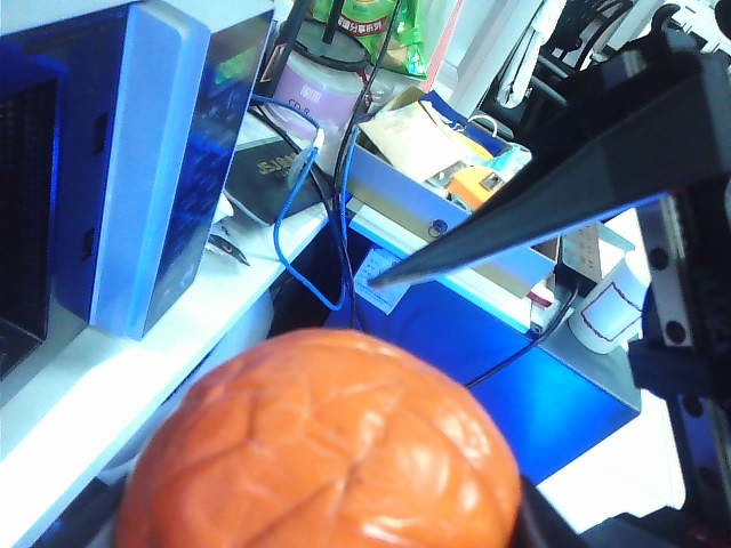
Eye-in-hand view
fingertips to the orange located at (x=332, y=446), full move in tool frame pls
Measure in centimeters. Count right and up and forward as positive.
[+0.3, +2.0, -1.0]
